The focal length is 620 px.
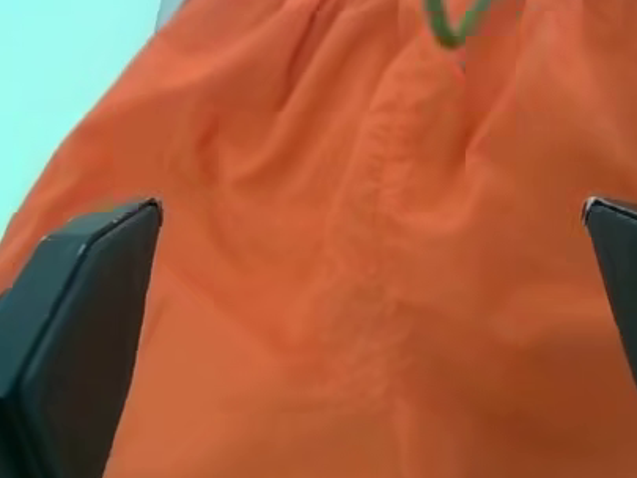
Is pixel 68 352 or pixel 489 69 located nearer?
pixel 68 352

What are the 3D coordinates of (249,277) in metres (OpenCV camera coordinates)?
(-0.028, 0.015, 0.250)

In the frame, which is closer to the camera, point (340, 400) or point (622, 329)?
point (622, 329)

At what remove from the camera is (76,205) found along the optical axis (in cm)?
28.0

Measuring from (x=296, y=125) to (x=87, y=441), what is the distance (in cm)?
21.0

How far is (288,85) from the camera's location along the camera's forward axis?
28.3 cm

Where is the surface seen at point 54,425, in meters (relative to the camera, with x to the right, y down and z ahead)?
(-0.028, 0.020, 0.067)

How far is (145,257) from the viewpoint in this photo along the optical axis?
0.097 m

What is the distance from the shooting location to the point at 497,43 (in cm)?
23.9

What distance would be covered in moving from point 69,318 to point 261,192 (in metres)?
0.201

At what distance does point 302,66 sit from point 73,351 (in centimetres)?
23.7

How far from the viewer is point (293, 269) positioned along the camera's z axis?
24.4 cm

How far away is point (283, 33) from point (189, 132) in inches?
2.52

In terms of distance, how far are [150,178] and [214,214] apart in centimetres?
3.7

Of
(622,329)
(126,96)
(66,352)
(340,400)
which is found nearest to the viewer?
(66,352)

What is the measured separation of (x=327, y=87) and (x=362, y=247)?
91 mm

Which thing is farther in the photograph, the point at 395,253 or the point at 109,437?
the point at 395,253

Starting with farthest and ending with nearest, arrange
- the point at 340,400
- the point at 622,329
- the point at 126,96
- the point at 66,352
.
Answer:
the point at 126,96, the point at 340,400, the point at 622,329, the point at 66,352

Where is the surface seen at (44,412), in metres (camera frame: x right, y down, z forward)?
(-0.028, 0.018, 0.065)

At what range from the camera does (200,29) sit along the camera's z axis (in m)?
0.295

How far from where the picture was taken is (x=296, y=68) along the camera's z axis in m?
0.286

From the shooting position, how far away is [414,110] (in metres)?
0.225

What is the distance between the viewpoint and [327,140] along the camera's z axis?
26.5cm
